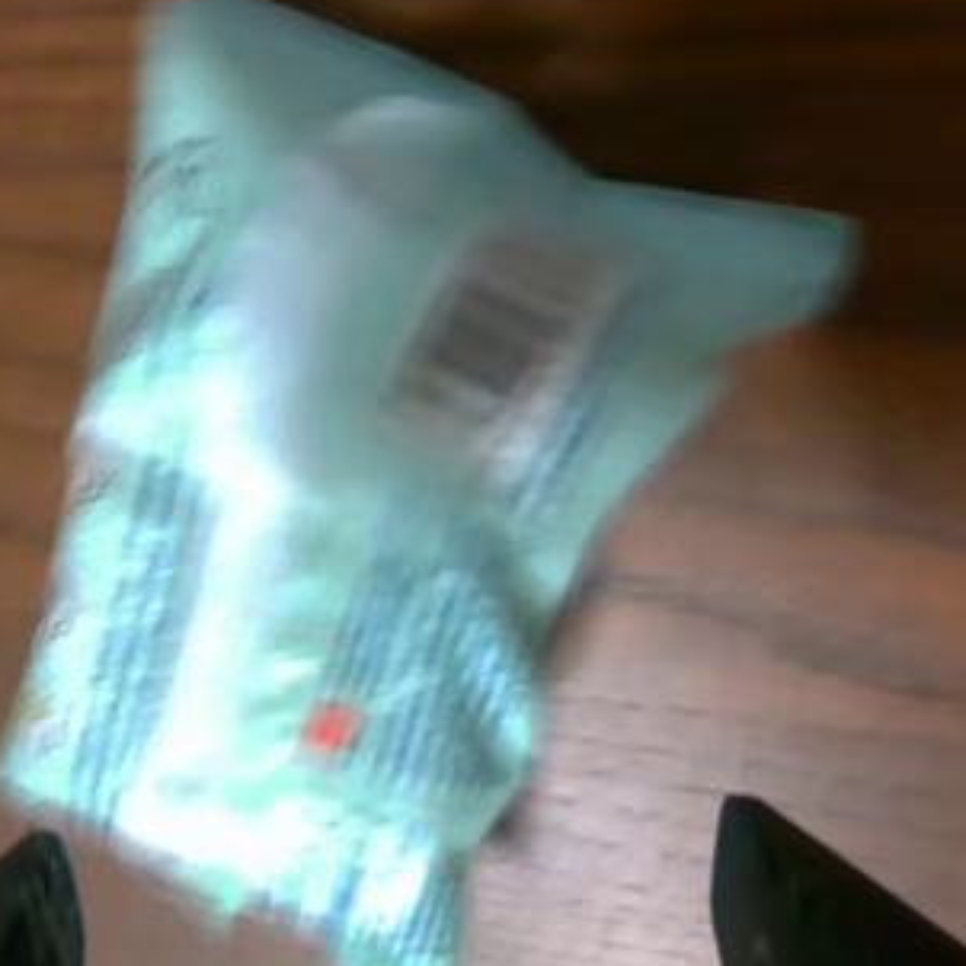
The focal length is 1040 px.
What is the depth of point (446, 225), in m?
0.106
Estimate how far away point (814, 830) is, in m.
0.141
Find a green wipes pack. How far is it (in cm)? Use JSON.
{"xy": [423, 321], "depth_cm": 10.7}
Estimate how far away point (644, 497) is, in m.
0.136
